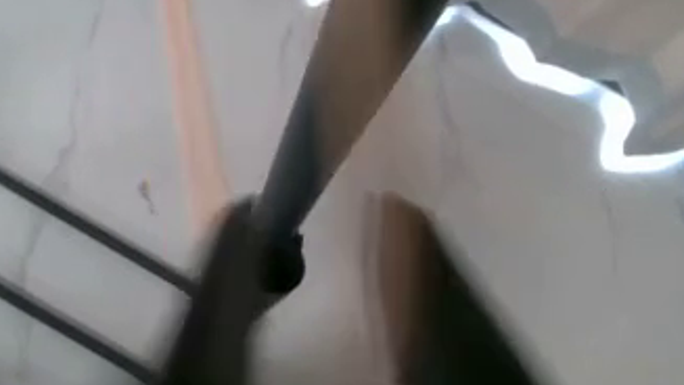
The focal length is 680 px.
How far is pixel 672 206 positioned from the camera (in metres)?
1.24

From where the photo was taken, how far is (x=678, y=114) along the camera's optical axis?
3.704 feet

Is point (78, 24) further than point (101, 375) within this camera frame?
Yes

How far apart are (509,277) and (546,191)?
16.7cm

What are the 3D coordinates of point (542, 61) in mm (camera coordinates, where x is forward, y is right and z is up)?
(1224, 340, 223)

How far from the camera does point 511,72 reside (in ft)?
4.04

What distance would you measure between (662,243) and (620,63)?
0.31 metres

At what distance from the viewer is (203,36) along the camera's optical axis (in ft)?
3.67

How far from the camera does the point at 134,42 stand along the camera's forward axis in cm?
108.9

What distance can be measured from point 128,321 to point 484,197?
60.8 centimetres

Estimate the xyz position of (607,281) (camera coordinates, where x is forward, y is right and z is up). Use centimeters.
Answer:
(116.9, 43.5, -14.9)

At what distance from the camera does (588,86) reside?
123.4cm

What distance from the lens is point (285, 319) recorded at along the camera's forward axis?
39.96 inches

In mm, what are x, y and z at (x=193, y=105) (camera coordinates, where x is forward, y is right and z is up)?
(1082, -242, 140)

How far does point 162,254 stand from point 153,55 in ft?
1.08

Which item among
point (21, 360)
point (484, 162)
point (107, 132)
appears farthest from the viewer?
point (484, 162)

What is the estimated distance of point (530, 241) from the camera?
1.16 m

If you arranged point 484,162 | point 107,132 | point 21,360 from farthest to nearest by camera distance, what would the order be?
point 484,162 > point 107,132 > point 21,360

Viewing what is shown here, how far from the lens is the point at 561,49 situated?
1.18 meters

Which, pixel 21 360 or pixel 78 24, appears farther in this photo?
pixel 78 24

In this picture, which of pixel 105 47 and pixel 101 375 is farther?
pixel 105 47

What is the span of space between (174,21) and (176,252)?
0.39m

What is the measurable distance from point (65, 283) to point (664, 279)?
97.7 cm
